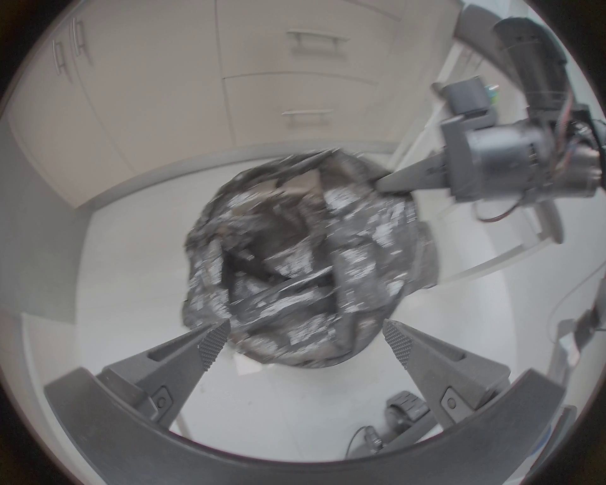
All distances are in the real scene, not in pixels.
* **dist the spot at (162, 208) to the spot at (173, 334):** 42.7 cm.
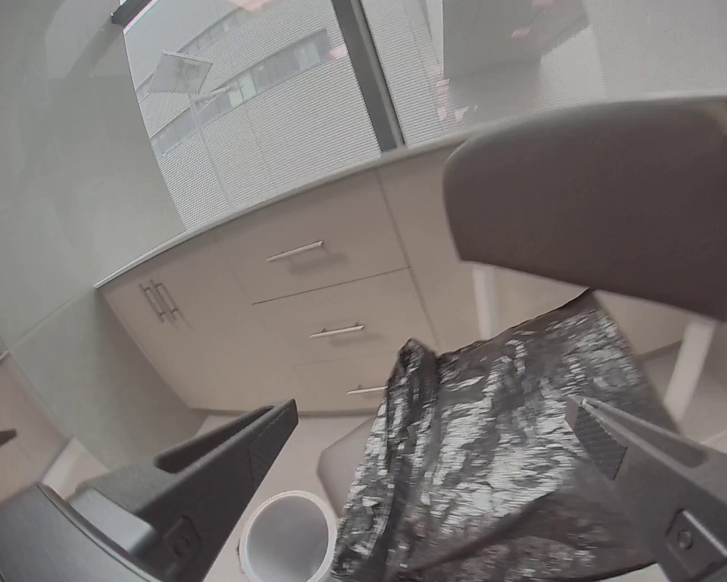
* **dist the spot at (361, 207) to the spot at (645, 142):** 47.8 cm.
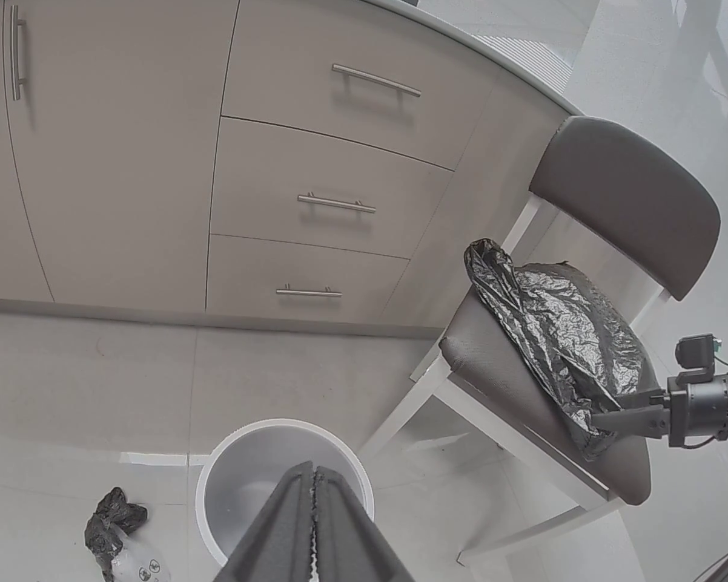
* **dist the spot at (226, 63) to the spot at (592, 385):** 65.2 cm.
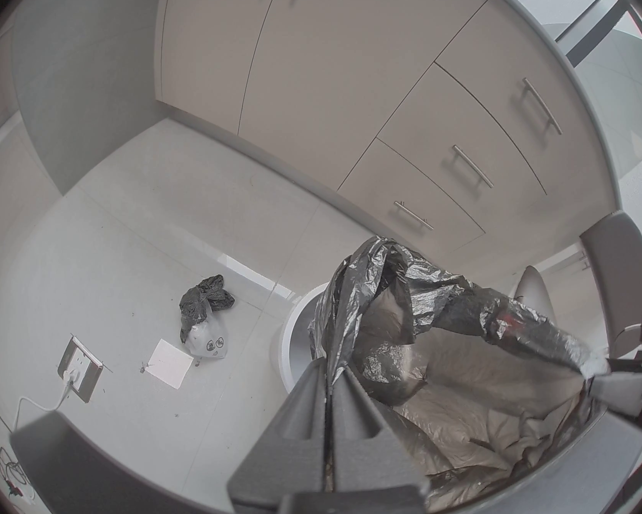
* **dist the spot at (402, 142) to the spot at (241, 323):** 59.6 cm.
